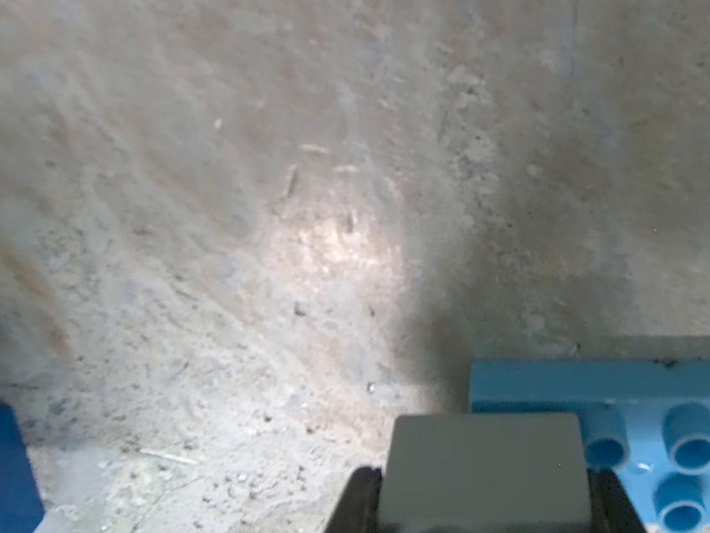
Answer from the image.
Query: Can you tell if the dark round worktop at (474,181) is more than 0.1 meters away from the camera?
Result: No dark round worktop in view
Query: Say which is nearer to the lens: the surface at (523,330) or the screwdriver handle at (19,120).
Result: Not visible
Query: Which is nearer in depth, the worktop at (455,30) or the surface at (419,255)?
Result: The worktop at (455,30)
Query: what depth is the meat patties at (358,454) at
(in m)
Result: Meat patties not visible
